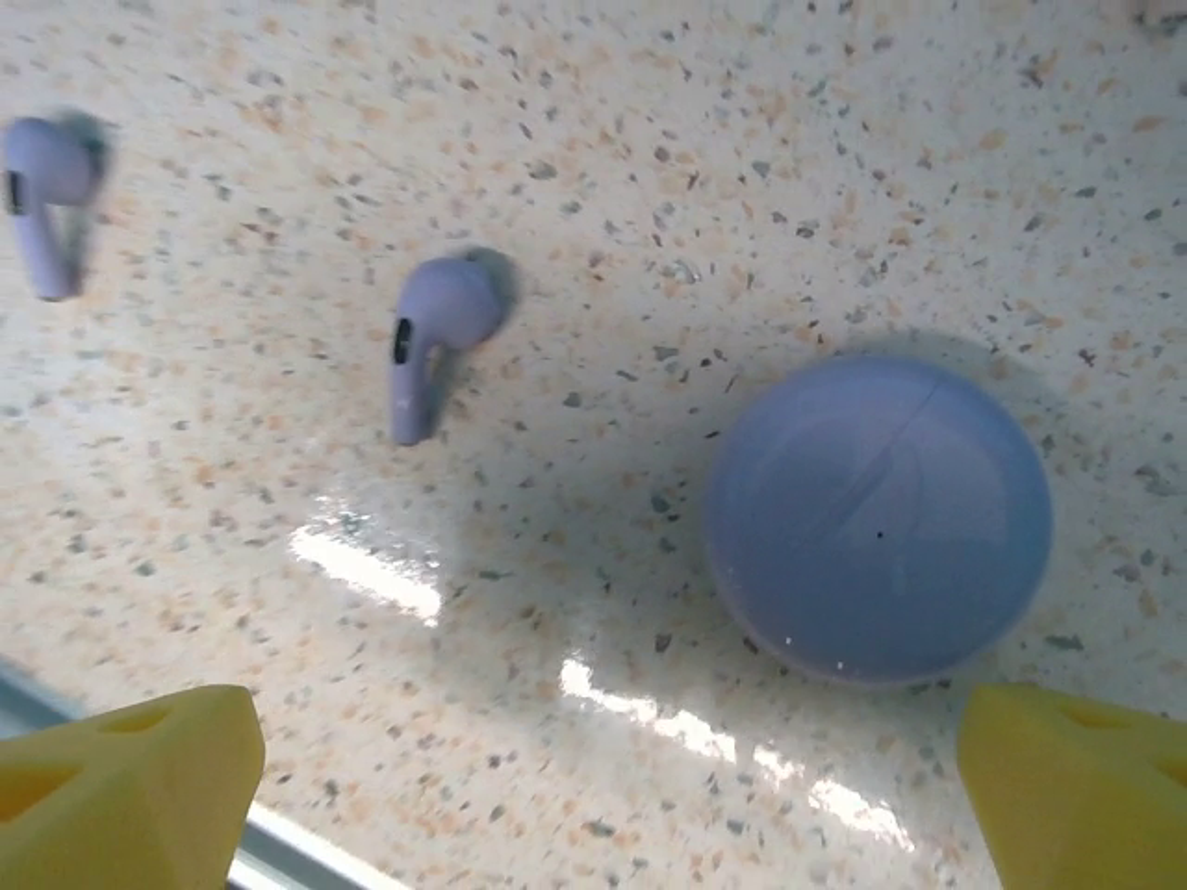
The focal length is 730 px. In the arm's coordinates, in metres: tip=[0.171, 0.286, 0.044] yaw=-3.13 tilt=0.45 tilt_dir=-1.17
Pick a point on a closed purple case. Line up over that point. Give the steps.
Closed purple case: pixel (878, 516)
Spot straight below the gripper: (642, 640)
Error right in the image: about 0.036 m
Error up in the image: about 0.025 m
Image right, in the arm's axes = (cos(yaw), sin(yaw)) = (cos(-3.13), sin(-3.13)) = (-1.000, -0.012)
Image up, in the arm's axes = (-sin(yaw), cos(yaw)) = (0.012, -1.000)
Move = error right * image right + error up * image up = 0.036 * (-1.000, -0.012) + 0.025 * (0.012, -1.000) = (-0.036, -0.025) m
Goal = tip + move = (0.171, 0.286) + (-0.036, -0.025) = (0.135, 0.261) m
Length of the move = sqrt((-0.036)^2 + (-0.025)^2) = 0.044 m
Lined up already (within 0.02 m)? 0.044 >= 0.02, so no
